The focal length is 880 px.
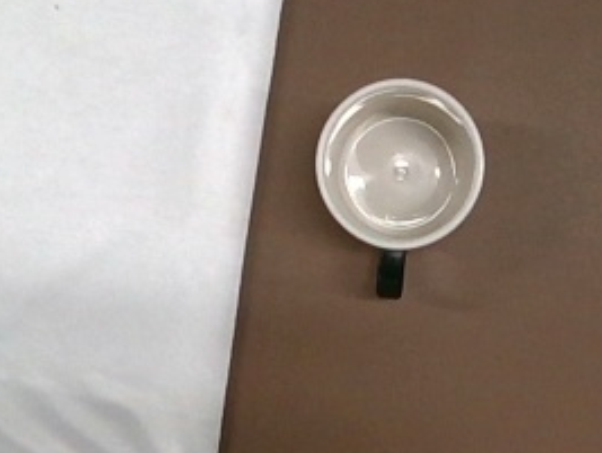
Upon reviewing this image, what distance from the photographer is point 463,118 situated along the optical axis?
0.48m

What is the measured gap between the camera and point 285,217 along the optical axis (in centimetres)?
58.4

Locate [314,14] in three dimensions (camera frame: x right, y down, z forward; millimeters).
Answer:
(10, -137, 581)

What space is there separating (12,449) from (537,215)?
1.276 feet

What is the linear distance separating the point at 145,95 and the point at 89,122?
0.04 m

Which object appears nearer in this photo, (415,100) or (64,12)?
(415,100)

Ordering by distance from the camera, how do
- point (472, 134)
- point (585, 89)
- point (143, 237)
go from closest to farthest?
point (472, 134)
point (585, 89)
point (143, 237)

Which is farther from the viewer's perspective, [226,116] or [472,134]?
[226,116]

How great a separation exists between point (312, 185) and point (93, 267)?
156 millimetres

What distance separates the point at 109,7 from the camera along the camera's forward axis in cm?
59.8

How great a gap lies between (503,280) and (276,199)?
0.16 m

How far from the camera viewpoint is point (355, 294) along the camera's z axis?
57.8cm

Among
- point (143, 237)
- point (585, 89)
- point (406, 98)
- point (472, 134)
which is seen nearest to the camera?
point (472, 134)

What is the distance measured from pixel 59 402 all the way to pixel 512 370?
306 millimetres

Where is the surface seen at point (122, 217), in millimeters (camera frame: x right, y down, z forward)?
(-117, -5, 597)

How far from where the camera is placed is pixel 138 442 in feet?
1.95

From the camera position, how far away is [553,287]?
1.839ft

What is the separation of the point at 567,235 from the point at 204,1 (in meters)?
0.28

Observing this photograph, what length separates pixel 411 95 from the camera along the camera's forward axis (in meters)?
0.51

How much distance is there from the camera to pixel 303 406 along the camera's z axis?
1.909ft

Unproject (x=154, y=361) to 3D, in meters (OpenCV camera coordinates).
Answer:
(-0.097, 0.091, 0.593)

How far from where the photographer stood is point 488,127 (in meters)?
0.57

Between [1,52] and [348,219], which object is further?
[1,52]
